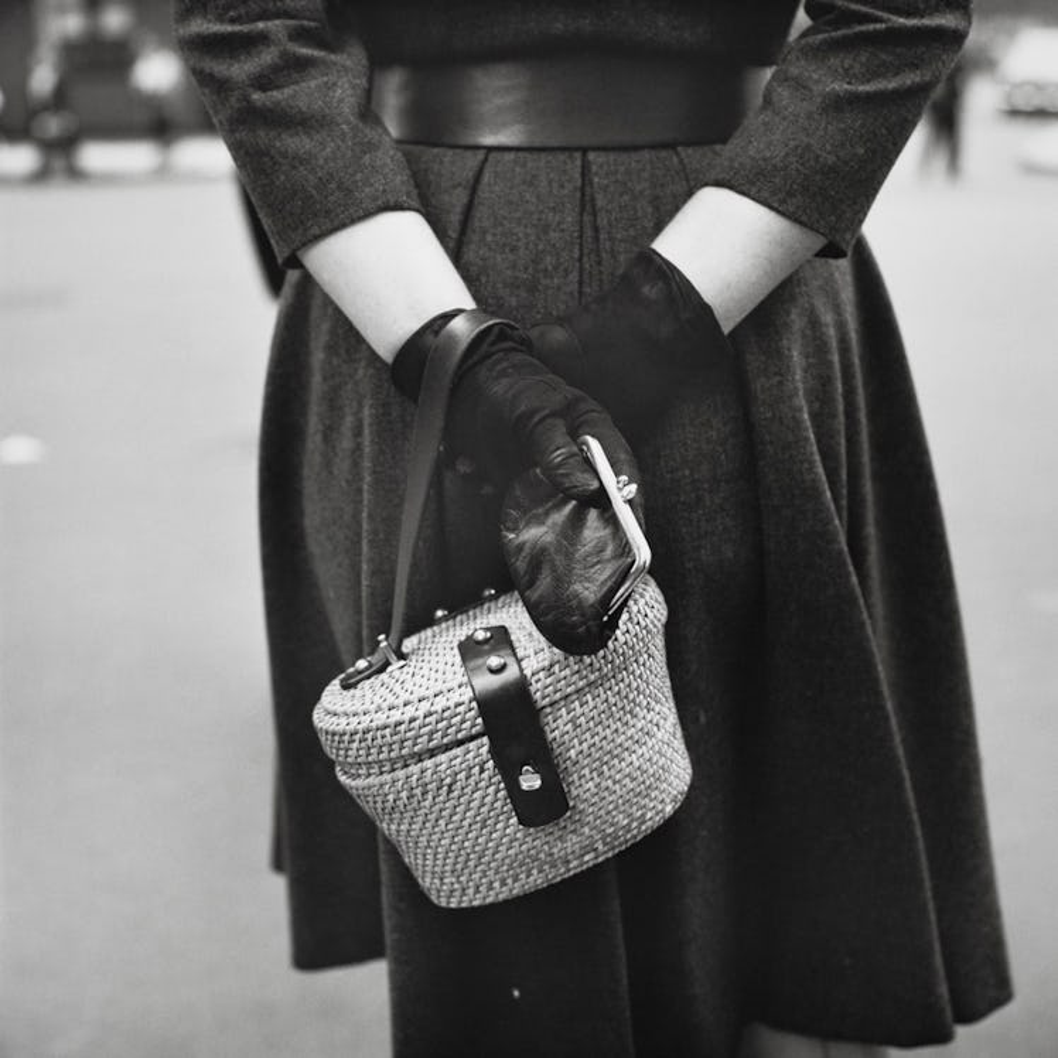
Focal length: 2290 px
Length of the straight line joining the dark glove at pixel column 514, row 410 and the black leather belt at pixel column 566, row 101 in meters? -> 0.24 metres.
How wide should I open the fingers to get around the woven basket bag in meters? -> 0.21 metres.
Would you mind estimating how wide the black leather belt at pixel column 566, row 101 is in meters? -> 0.06 metres.
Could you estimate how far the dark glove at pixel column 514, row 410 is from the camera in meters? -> 1.40 metres.
